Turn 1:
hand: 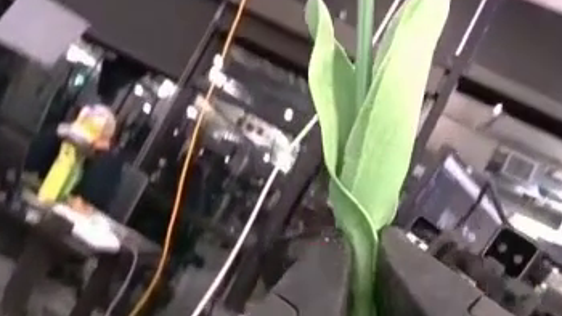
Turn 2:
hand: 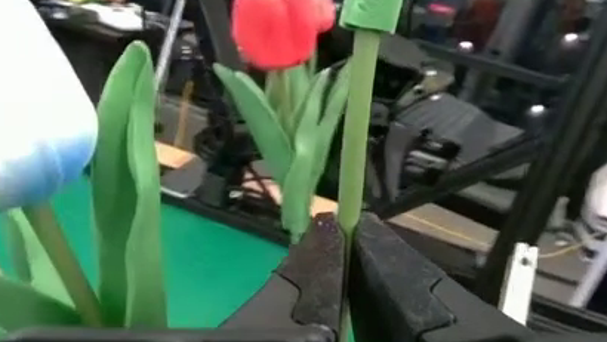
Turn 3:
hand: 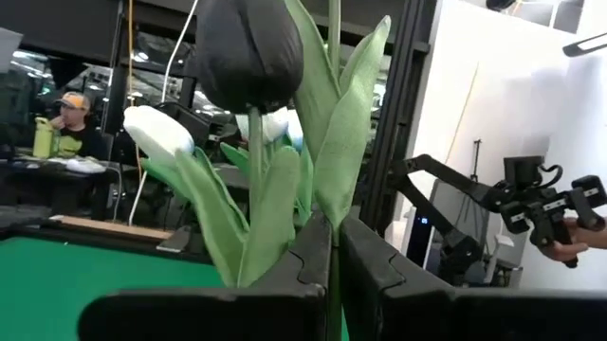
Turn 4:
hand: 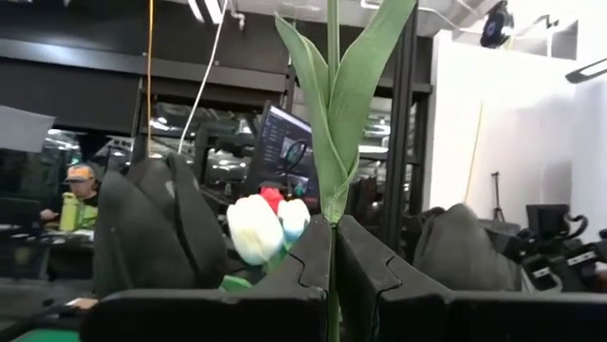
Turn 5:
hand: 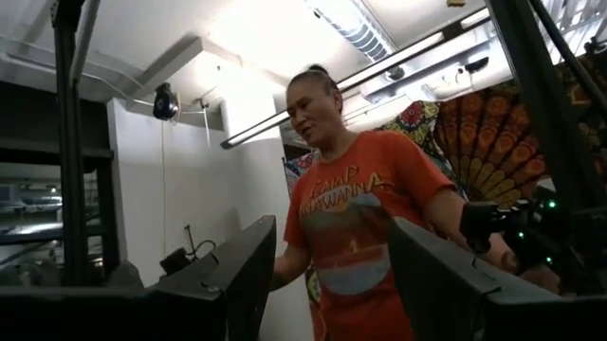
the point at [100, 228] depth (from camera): 2.70 m
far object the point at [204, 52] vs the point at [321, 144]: the point at [204, 52]
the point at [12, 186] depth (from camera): 2.57 m
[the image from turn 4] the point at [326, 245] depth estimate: 0.08 m
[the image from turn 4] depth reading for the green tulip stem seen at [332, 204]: 0.11 m
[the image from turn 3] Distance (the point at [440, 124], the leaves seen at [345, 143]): 3.01 m
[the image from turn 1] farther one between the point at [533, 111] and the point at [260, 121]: the point at [260, 121]
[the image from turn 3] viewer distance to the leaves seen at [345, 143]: 0.10 m
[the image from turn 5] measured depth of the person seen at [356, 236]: 0.75 m
